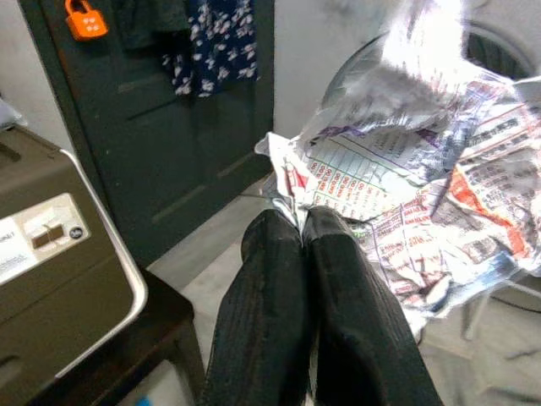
| viewer distance to the crumpled newspaper @ (422,178) | 129 millimeters |
| point-to-point distance the point at (327,17)–the crumpled newspaper @ (422,178) | 1157 millimeters |
| camera range to the point at (337,312) | 60 millimeters |
| more distant: the point at (208,178) or the point at (467,256) | the point at (208,178) |
